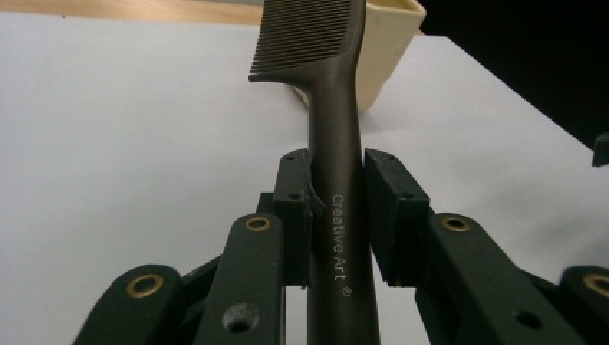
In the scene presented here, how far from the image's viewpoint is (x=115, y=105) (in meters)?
0.233

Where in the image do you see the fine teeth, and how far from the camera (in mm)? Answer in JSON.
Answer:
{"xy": [306, 35], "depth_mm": 126}

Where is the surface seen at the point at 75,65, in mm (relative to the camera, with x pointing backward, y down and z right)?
(-247, -85, -182)

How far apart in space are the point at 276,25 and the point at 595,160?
10.38 inches

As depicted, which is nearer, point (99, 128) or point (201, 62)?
point (99, 128)

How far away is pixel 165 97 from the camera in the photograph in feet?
0.839

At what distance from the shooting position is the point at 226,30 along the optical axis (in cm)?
35.7

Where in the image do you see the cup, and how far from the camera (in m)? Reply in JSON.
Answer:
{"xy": [388, 43], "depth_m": 0.253}

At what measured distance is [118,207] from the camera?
7.20 inches

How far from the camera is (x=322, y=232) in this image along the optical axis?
86 millimetres

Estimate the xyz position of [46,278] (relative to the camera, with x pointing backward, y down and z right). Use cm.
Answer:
(-14.9, 5.1, -12.4)

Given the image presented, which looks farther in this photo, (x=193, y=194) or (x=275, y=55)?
(x=193, y=194)

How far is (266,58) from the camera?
0.414 ft

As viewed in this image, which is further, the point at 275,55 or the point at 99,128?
the point at 99,128

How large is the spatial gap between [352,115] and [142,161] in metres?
0.165

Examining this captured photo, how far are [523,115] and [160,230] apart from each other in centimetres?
50.9

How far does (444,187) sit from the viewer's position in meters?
0.292

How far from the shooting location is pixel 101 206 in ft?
0.591

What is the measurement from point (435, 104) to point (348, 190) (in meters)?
0.357
